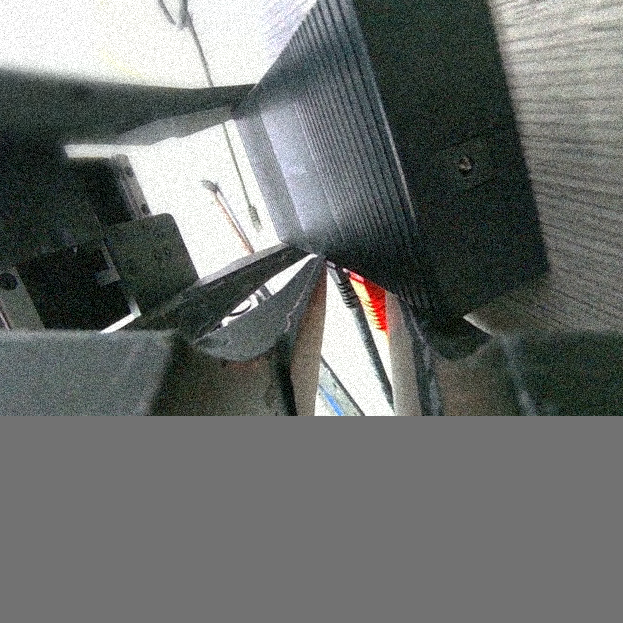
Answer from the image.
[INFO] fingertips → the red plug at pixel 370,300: 1.3 cm
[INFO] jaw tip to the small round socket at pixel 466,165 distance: 8.1 cm
